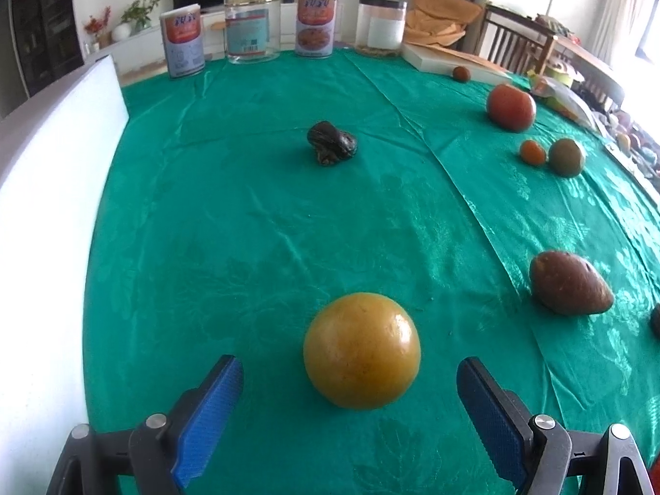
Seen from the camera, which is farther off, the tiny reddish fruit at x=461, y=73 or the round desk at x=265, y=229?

the tiny reddish fruit

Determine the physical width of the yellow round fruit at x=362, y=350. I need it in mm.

45 millimetres

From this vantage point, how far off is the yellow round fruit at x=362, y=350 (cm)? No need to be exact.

10 centimetres

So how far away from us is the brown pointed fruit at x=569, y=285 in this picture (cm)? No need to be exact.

14 centimetres

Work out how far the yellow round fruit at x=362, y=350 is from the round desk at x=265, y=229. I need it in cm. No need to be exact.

11 centimetres

